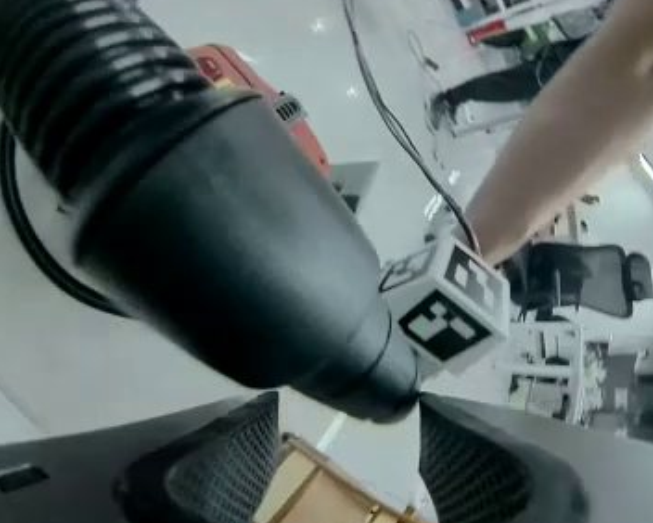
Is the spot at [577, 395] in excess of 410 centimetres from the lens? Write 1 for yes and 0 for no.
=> 0
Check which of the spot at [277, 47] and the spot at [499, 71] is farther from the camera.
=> The spot at [499, 71]
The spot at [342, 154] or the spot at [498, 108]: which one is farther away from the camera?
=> The spot at [498, 108]
